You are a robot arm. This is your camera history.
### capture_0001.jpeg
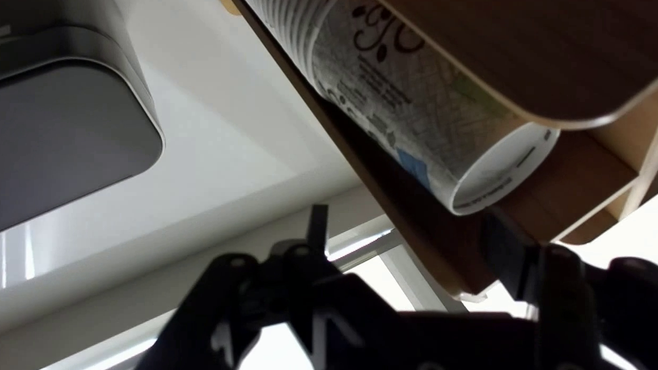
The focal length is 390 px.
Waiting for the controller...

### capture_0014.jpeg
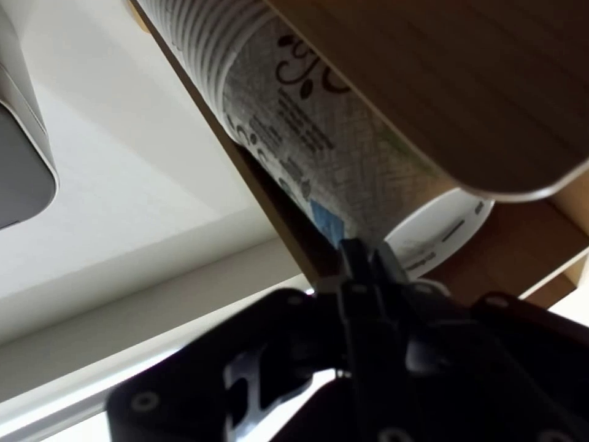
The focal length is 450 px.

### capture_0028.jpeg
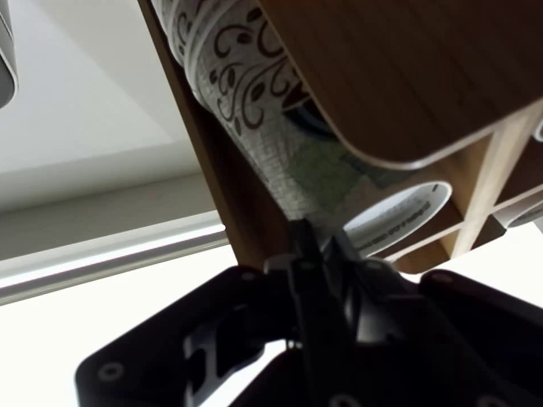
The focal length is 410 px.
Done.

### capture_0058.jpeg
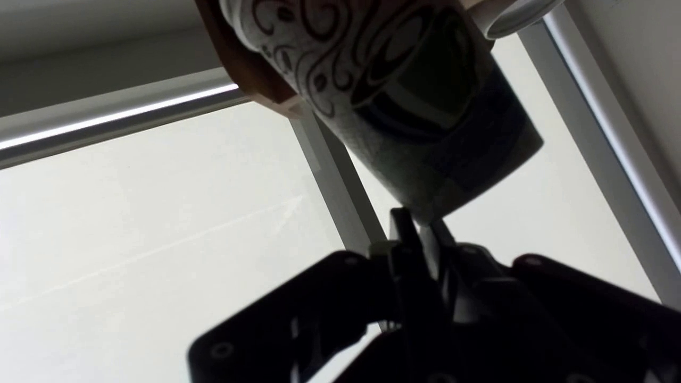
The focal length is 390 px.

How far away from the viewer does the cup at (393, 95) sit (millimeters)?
125
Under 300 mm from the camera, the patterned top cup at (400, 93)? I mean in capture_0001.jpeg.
Yes
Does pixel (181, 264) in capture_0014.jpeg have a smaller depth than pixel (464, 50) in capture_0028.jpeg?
No
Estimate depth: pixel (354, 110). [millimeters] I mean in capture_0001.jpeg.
209
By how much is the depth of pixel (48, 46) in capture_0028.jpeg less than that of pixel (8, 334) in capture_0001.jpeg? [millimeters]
209
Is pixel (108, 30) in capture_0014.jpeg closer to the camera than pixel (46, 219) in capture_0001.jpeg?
Yes
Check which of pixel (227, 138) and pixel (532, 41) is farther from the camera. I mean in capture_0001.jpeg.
pixel (227, 138)
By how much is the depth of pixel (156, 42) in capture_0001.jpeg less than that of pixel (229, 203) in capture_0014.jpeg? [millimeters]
309
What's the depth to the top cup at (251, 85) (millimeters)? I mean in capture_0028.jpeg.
179
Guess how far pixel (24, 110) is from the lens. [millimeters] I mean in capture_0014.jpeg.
304
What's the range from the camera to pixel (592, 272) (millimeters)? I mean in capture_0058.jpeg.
1138
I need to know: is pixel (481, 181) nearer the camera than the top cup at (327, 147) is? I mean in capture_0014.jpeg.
Yes
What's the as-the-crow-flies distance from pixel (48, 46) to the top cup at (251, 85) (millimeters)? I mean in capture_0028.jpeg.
494
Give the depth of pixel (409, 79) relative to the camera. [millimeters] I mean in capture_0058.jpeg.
123
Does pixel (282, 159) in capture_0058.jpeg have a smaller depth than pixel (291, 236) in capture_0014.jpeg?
No
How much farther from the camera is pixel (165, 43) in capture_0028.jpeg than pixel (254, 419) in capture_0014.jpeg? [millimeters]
163
